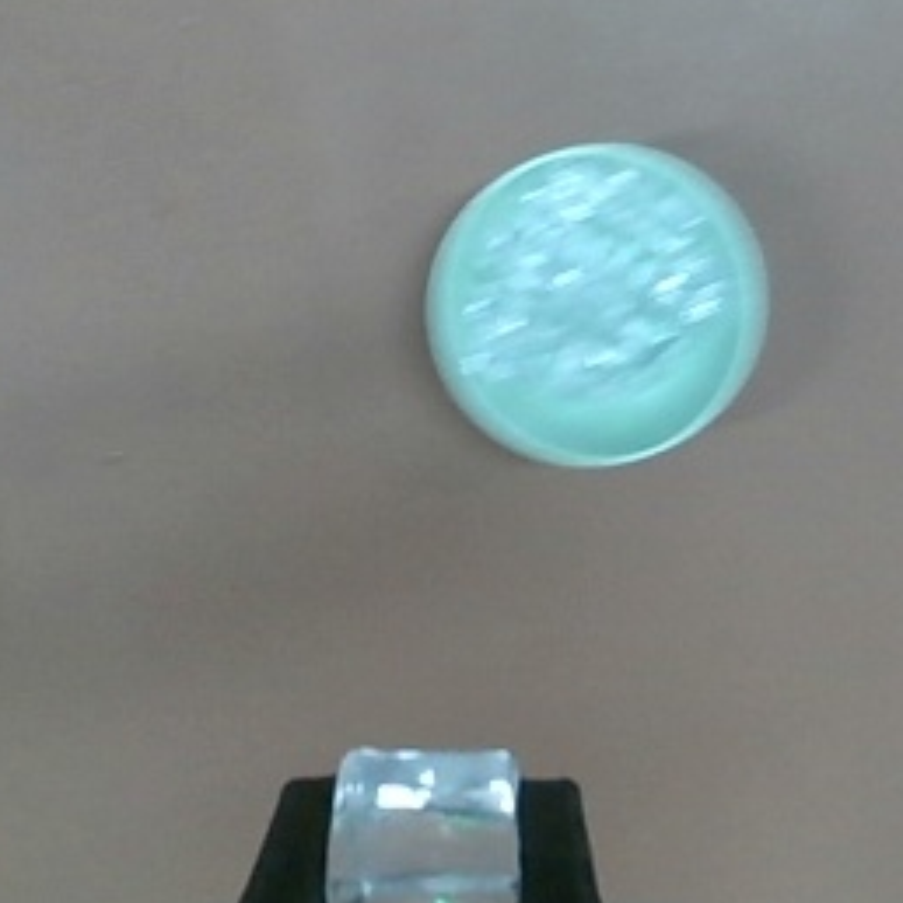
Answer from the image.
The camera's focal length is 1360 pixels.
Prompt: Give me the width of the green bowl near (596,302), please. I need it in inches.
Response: 5.6 in

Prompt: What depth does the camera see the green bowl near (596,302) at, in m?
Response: 0.594 m

